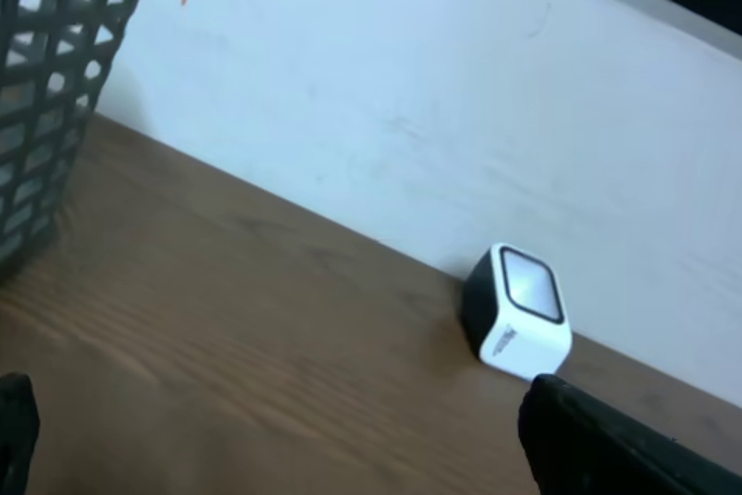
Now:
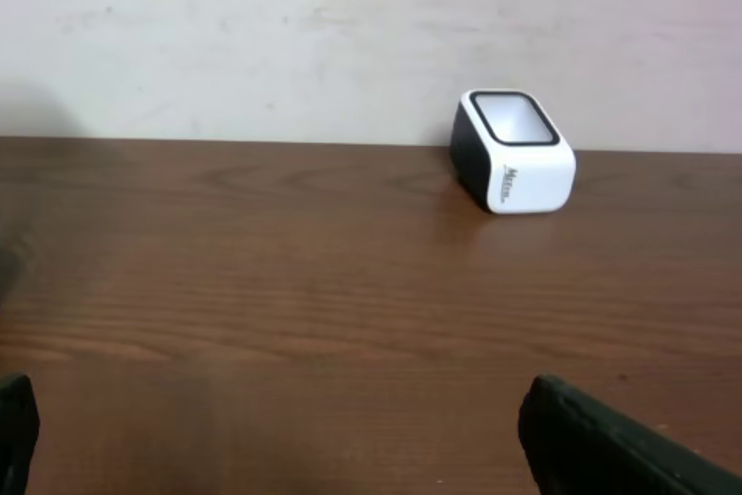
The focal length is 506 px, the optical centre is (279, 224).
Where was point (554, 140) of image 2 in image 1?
[559, 319]
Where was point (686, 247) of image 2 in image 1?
hidden
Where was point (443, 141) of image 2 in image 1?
[460, 275]
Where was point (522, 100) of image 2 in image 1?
[544, 271]
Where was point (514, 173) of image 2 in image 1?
[514, 334]
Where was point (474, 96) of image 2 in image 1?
[503, 250]
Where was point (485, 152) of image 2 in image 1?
[495, 304]
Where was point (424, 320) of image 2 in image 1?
[391, 439]
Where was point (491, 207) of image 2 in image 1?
[482, 355]
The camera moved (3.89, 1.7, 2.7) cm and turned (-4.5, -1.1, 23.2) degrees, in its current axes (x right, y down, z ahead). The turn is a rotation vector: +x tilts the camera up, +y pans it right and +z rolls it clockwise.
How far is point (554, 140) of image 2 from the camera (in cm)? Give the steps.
Same point in image 1: (559, 319)
Lens distortion: small
Without the rotation = (559, 319) rotated by (4.5, 1.1, -23.2) degrees = (578, 160)
Disparity in x = 578 − 554 = 24 px
Pixels from centre = 578 − 279 = 299 px
Depth = (focal length × move right − pixels from centre × move ahead) / disparity = (506 × 3.89 − 299 × 2.7) / 24 = (1968.34 − 807.3) / 24 = 1161.04 / 24 = 48.4 cm
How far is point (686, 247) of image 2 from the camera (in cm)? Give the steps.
Same point in image 1: hidden, so can't triangulate
Depth by eye ≈ 45.6 cm
